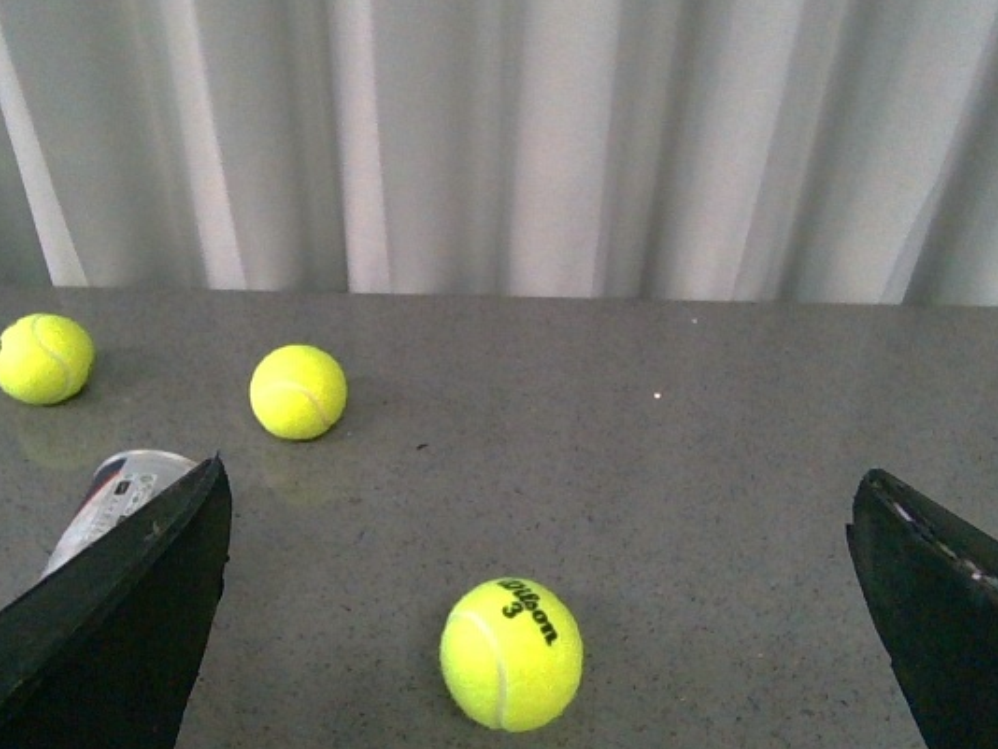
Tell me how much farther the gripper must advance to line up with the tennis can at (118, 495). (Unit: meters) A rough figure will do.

0.21 meters

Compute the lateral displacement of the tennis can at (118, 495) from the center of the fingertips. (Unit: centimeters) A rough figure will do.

left 19 centimeters

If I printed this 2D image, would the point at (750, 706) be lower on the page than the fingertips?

yes

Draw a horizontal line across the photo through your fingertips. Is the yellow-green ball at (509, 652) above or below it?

below

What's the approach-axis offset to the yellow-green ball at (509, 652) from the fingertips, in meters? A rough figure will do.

0.12 meters

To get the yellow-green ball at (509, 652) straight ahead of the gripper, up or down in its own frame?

down

